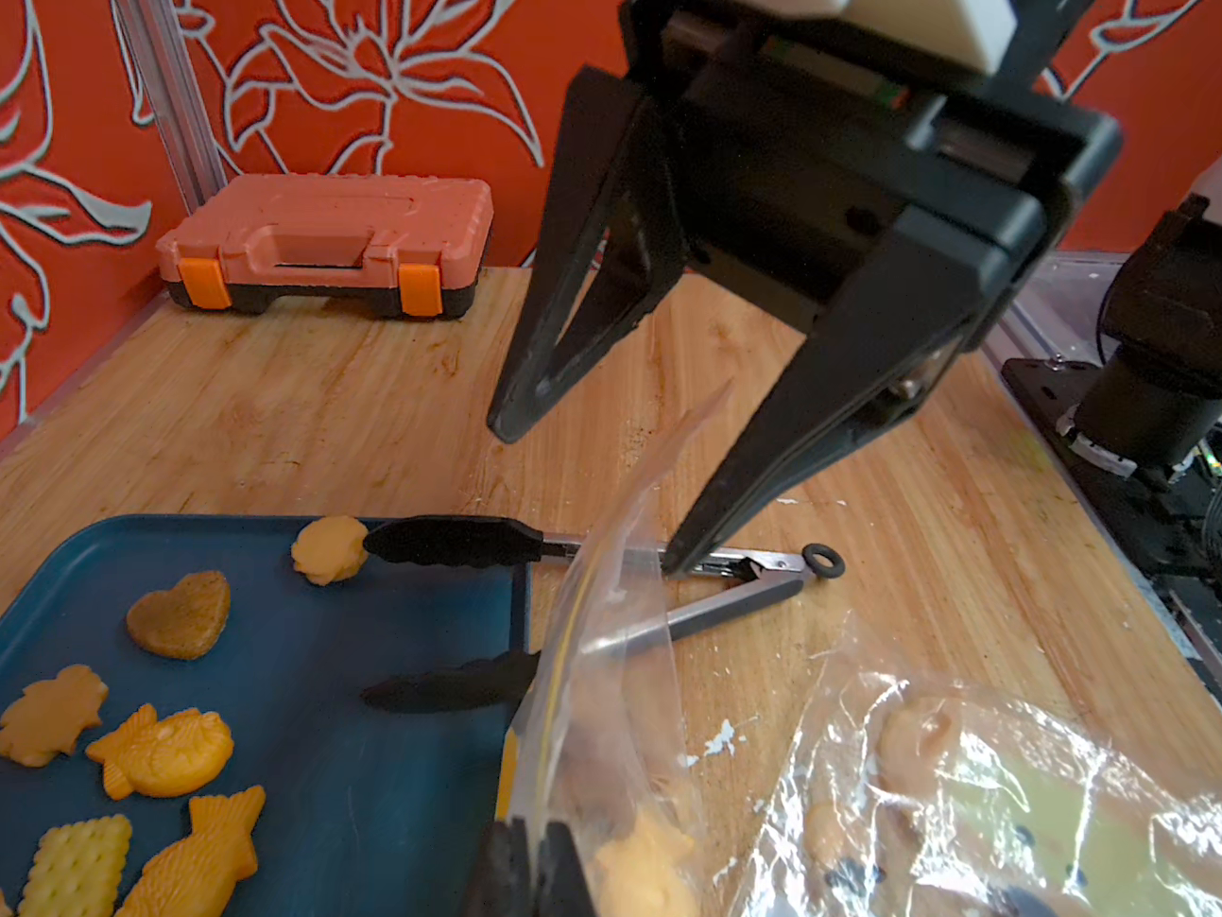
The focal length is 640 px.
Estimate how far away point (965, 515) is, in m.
0.390
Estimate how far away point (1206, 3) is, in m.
0.534
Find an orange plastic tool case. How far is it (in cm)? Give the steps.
Location: (295, 234)
Endpoints: (158, 241), (485, 248)
Size in pixels = sqrt((485 - 158)**2 + (248 - 241)**2) = 327 px
Real size ~ 27.9 cm
Distance from the camera = focal length * real size / size in pixels = 640 * 27.9 / 327 = 54.6 cm
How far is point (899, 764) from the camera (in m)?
0.281
